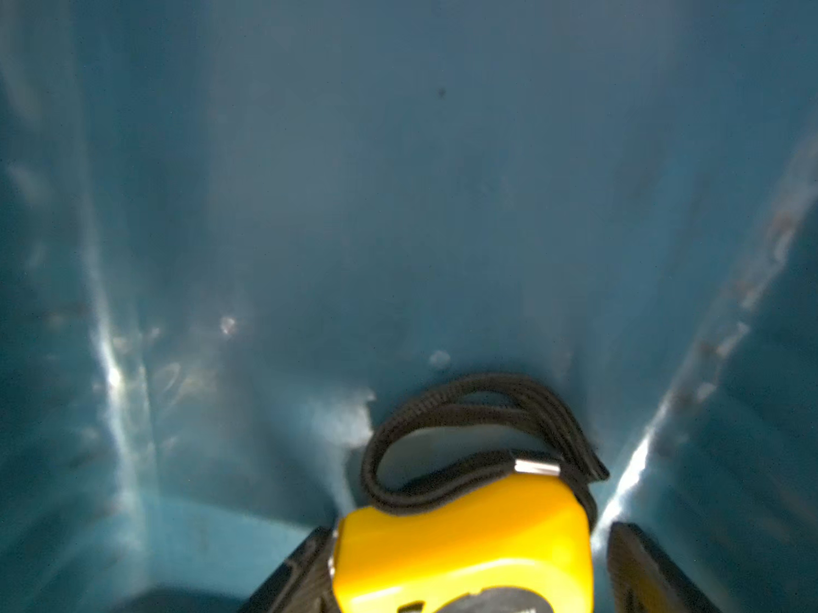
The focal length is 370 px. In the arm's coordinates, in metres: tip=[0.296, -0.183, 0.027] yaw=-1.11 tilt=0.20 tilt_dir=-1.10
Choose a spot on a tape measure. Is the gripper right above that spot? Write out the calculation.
Tape measure: at (461, 564)
Spot straight below the gripper: (461, 539)
Gap right in the image ≈ -0.004 m
Gap up in the image ≈ 0.013 m, ignoring height (the point only appears below the landing spot because of the viewpoint)
Image right, in the arm's axes = (cos(yaw), sin(yaw)) = (cos(-1.11), sin(-1.11)) = (0.445, -0.896)
Image up, in the arm's axes = (-sin(yaw), cos(yaw)) = (0.896, 0.445)
Move = gap right · image right + gap up · image up = -0.004 · (0.445, -0.896) + 0.013 · (0.896, 0.445) = (0.010, 0.009) m
New position = tip + move = (0.296, -0.183) + (0.010, 0.009) = (0.306, -0.174) m
Distance to move = √(0.010² + 0.009²) = 0.013 m
Lined up (within 0.02 m)? 0.013 < 0.02, so yes
